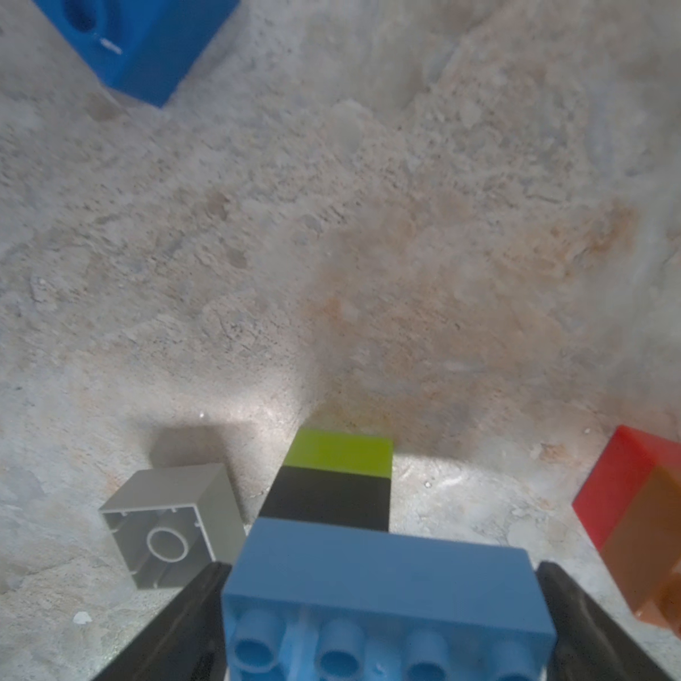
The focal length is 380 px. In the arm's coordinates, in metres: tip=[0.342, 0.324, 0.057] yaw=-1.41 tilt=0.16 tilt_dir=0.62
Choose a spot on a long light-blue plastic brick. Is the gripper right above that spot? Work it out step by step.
Long light-blue plastic brick: at (381, 566)
Going straight down, the gripper lands at: (390, 476)
Gap right in the picture ≈ 0.001 m
Gap up in the picture ≈ 0.019 m (measured in the arm's xy plane; from this camera angle, the point appears below the landing spot)
Picture right, in the arm's axes = (cos(yaw), sin(yaw)) = (cos(-1.41), sin(-1.41)) = (0.160, -0.987)
Picture up, in the arm's axes = (-sin(yaw), cos(yaw)) = (0.987, 0.160)
Move = gap right × picture right + gap up × picture up = 0.001 × (0.160, -0.987) + 0.019 × (0.987, 0.160) = (0.019, 0.002) m
Target = tip + move = (0.342, 0.324) + (0.019, 0.002) = (0.361, 0.326) m
Length of the move = √(0.019² + 0.002²) = 0.019 m
Lined up (within 0.02 m)? 0.019 < 0.02, so yes
